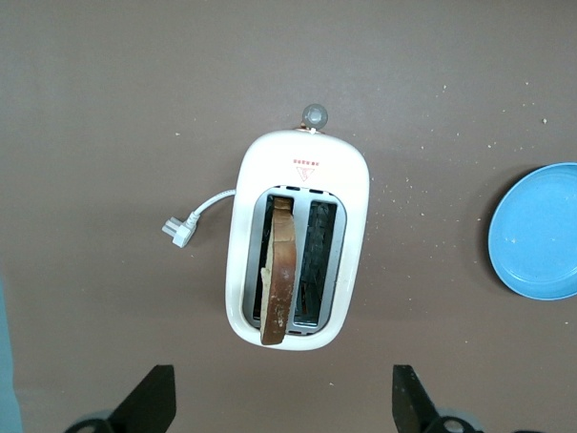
Right or left: which way to slide the gripper toward the bread slice?
=> Left, that's it.
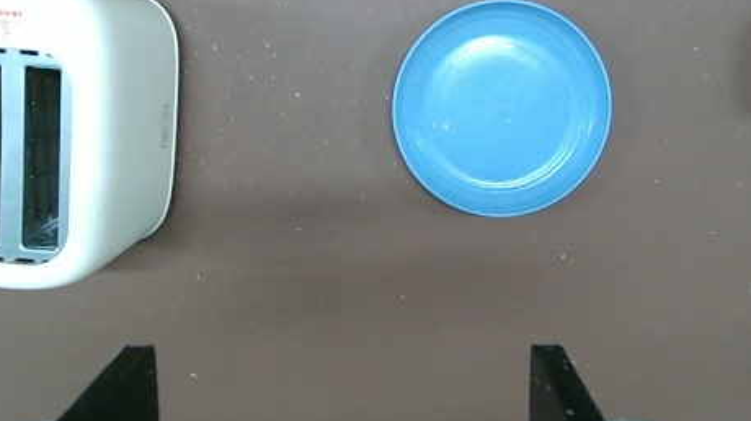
Right or left: which way to slide the gripper toward the blue plate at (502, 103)?
=> Right, that's it.
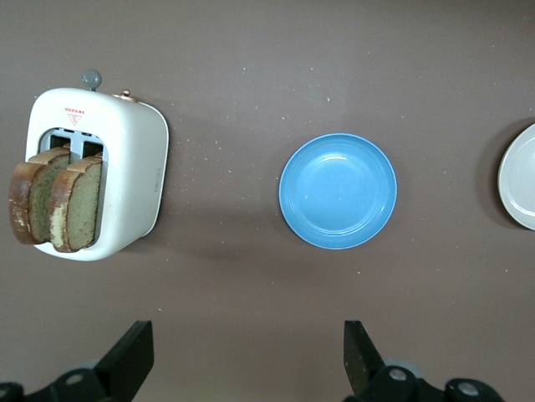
Right or left: which way to slide the gripper toward the bread slice at (32, 180)?
=> Left, that's it.
